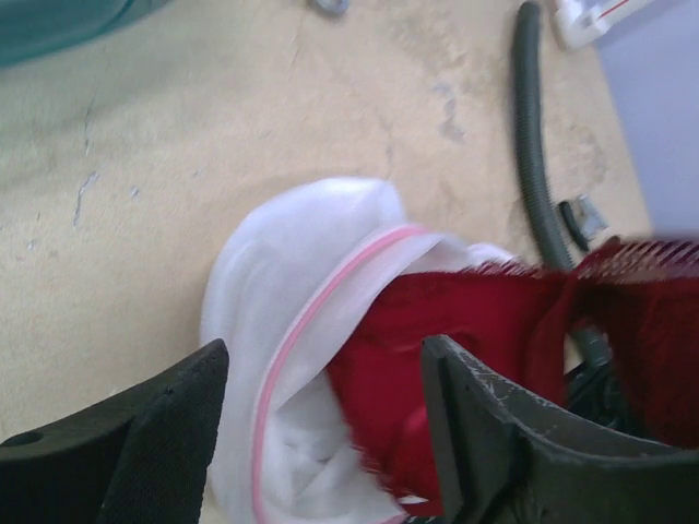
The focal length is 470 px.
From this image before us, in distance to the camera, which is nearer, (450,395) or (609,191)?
(450,395)

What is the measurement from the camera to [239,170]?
28.2 centimetres

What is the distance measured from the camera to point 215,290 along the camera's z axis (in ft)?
0.754

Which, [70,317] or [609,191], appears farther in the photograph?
[609,191]

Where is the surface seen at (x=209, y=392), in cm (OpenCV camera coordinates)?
(-3.8, 3.6, 12.8)

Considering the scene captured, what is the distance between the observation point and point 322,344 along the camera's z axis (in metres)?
0.201

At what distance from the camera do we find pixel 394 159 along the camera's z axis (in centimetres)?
36.0

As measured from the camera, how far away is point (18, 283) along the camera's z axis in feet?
0.682

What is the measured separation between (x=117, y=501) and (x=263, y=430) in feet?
0.405

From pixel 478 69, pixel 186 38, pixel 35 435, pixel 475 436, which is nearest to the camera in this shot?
pixel 35 435

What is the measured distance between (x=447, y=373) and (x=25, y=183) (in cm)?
20.8

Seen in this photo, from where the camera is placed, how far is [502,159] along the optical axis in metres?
0.444

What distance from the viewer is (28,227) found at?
0.214 m

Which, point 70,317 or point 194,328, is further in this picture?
point 194,328

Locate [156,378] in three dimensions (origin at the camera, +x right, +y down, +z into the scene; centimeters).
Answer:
(-4.5, 2.7, 11.0)

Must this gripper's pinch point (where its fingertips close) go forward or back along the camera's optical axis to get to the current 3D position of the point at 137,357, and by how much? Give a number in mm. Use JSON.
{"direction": "forward", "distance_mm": 82}

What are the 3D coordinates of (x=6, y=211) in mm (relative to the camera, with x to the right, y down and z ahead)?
(-154, -23, 210)

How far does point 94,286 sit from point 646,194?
2.265ft

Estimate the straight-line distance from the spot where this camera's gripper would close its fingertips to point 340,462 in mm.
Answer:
108

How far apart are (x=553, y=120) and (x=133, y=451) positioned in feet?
1.768

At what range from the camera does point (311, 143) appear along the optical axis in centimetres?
31.7

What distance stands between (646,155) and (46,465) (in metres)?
0.747

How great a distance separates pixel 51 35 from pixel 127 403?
147mm

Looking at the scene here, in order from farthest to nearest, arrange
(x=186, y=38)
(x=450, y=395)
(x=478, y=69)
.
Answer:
(x=478, y=69)
(x=186, y=38)
(x=450, y=395)

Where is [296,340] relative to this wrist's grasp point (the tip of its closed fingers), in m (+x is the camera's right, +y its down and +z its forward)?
(-0.017, 0.007, 0.055)

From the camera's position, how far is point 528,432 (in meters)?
0.076

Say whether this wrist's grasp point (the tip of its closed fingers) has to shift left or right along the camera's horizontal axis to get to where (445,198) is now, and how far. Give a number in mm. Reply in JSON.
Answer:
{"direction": "right", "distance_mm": 84}
